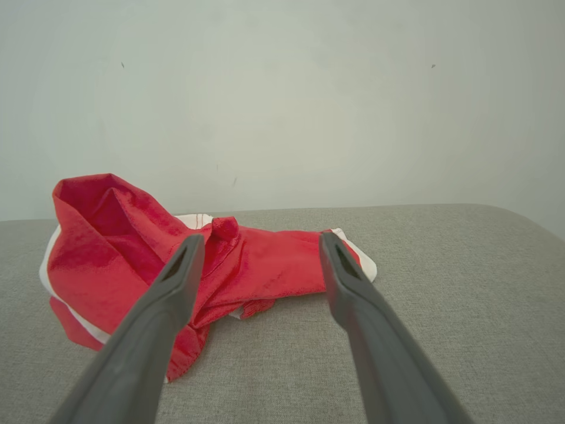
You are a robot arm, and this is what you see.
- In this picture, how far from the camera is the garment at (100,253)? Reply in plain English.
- Estimated at 19.4 centimetres.
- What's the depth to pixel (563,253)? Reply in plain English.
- 33.5 centimetres, roughly.
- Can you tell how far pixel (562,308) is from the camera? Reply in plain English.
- 25.0 centimetres from the camera.
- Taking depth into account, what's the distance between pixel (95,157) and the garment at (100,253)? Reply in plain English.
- They're about 54.9 centimetres apart.
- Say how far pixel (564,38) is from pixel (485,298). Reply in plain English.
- About 54.2 centimetres.
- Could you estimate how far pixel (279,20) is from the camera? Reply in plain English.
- It's about 52.6 centimetres away.
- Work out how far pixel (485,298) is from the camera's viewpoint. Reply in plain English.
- Somewhere near 26.4 centimetres.
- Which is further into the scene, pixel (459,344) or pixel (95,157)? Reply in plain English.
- Pixel (95,157).
